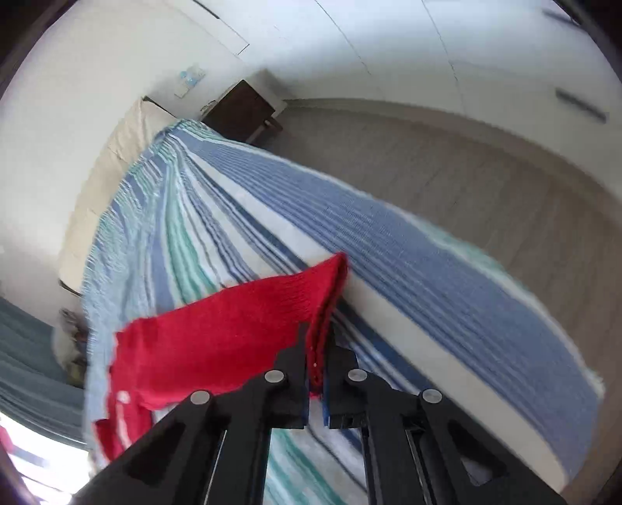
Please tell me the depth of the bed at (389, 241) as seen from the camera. around 0.133 m
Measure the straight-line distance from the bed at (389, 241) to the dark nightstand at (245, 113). around 1.462 m
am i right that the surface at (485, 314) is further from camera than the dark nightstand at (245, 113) no
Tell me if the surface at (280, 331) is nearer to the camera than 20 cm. yes
